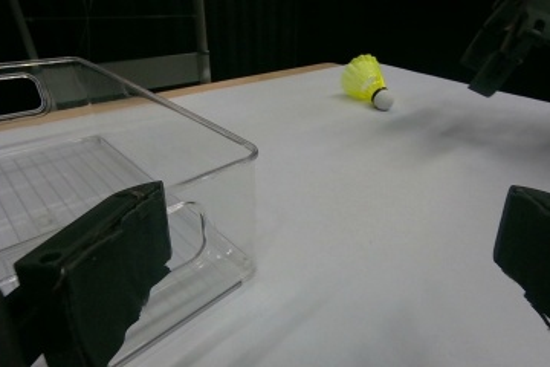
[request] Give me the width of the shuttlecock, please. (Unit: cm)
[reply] About 5.6 centimetres.
